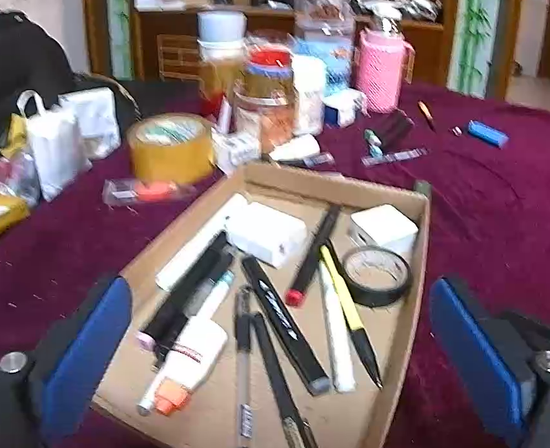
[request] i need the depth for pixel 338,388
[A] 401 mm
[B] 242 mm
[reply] B
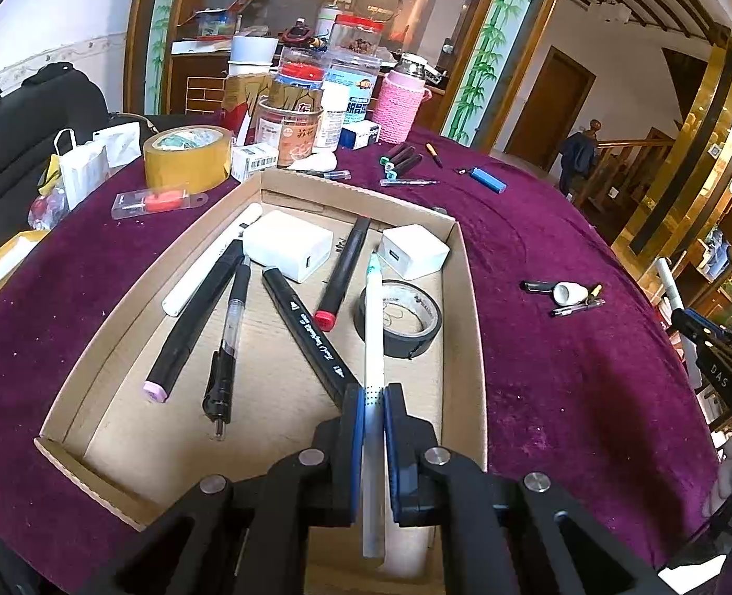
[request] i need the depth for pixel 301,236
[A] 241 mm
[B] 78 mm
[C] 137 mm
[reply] A
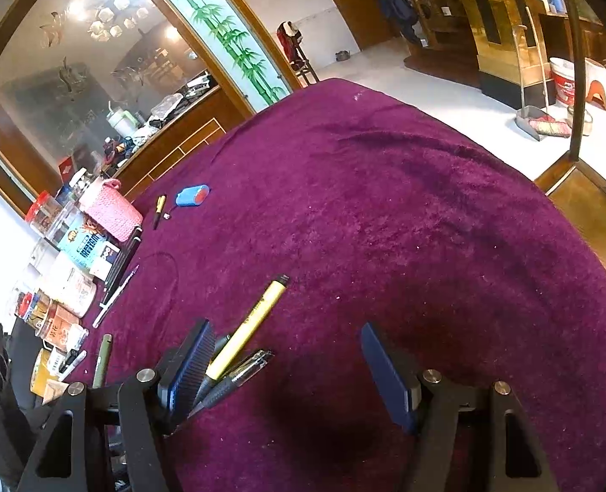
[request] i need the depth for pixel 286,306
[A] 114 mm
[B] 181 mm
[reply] B
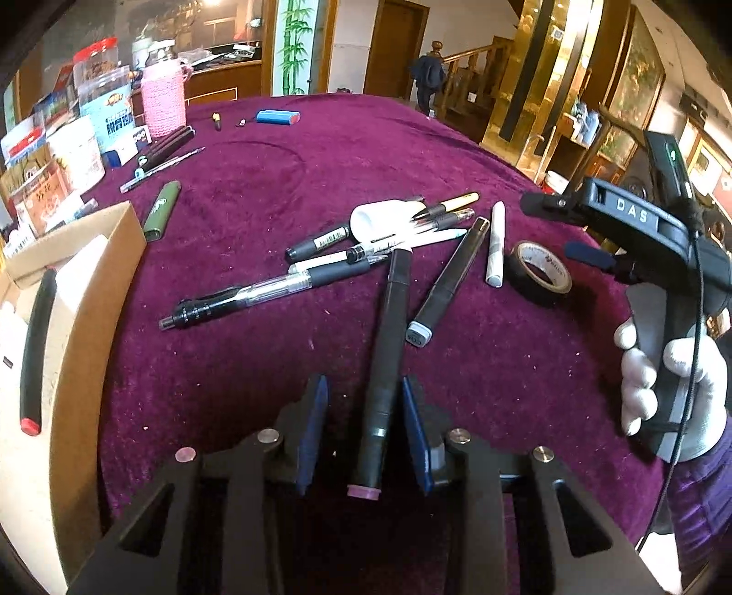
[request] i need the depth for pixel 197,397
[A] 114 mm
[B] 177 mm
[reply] A
